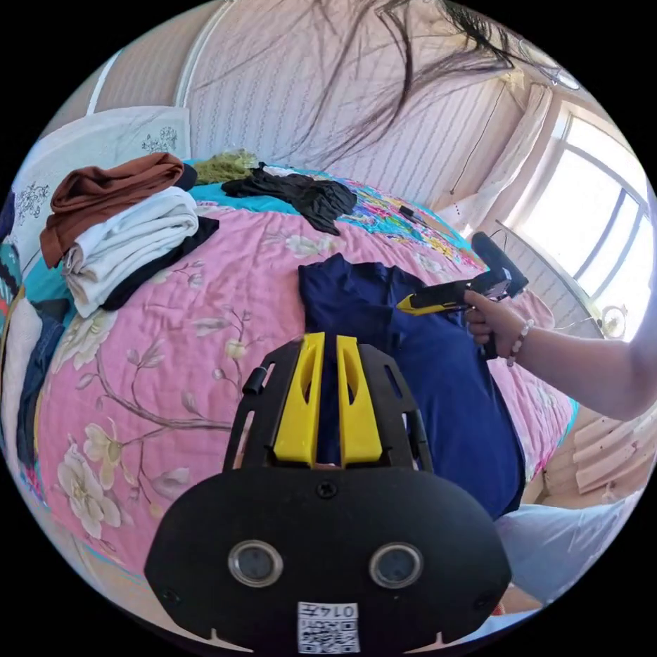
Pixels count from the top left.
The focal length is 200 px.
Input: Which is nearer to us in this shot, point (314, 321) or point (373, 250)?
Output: That's point (314, 321).
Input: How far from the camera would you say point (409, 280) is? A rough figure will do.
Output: About 0.46 meters from the camera.
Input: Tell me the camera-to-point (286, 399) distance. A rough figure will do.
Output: The depth is 0.08 meters.
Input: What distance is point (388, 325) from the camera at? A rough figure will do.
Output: About 0.35 meters.
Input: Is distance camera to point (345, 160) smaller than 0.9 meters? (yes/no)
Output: no
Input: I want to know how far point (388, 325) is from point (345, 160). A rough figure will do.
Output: My estimate is 1.71 meters.
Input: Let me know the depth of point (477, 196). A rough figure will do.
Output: 1.35 meters.
